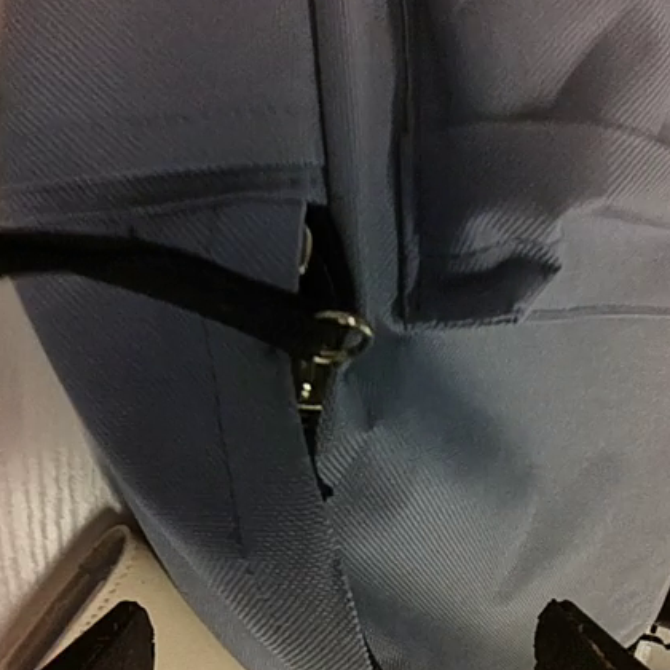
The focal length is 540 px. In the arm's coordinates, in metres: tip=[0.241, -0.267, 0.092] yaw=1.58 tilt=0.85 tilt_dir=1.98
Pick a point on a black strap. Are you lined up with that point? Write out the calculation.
Black strap: pixel (144, 273)
Where the gripper would land if lowered straight down: (289, 592)
Gap right in the image ≈ -0.016 m
Gap up in the image ≈ 0.067 m
Image right, in the arm's axes = (cos(yaw), sin(yaw)) = (cos(1.58), sin(1.58)) = (-0.009, 1.000)
Image up, in the arm's axes = (-sin(yaw), cos(yaw)) = (-1.000, -0.009)
Move = gap right × image right + gap up × image up = -0.016 × (-0.009, 1.000) + 0.067 × (-1.000, -0.009) = (-0.067, -0.017) m
Target = tip + move = (0.241, -0.267) + (-0.067, -0.017) = (0.174, -0.284) m
Length of the move = √((-0.067)² + (-0.017)²) = 0.069 m
Lined up (within 0.02 m)? 0.069 ≥ 0.02, so no
